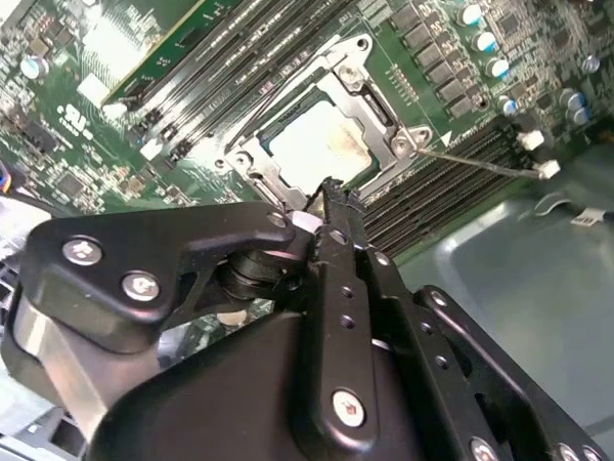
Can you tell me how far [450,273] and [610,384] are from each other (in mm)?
96

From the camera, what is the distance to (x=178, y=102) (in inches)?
7.89

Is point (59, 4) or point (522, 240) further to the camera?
point (522, 240)

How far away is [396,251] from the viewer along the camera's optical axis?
0.810 feet

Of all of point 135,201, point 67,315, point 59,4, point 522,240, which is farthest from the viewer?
point 135,201

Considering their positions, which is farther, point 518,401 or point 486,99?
point 486,99

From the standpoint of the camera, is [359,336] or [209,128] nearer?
[359,336]

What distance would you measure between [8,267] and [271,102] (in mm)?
204

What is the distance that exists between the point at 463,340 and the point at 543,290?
0.337 ft

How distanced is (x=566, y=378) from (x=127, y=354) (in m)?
0.155

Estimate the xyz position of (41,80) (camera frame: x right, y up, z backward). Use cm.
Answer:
(-13.0, 7.4, -19.7)

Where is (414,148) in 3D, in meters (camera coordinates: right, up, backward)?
(0.056, 0.043, -0.212)

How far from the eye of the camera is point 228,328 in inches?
10.81

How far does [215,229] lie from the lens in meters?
0.095

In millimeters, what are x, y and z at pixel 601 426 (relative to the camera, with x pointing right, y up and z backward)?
(97, -65, -133)

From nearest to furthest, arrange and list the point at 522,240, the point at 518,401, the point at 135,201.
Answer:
the point at 518,401, the point at 522,240, the point at 135,201

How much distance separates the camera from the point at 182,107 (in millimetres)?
202

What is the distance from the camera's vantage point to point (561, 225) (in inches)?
7.87

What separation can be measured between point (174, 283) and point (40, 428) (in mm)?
216

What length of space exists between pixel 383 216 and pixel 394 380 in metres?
0.160

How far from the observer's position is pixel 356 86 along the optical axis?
0.650 feet

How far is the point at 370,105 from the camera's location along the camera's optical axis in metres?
0.201

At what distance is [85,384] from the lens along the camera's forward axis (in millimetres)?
62
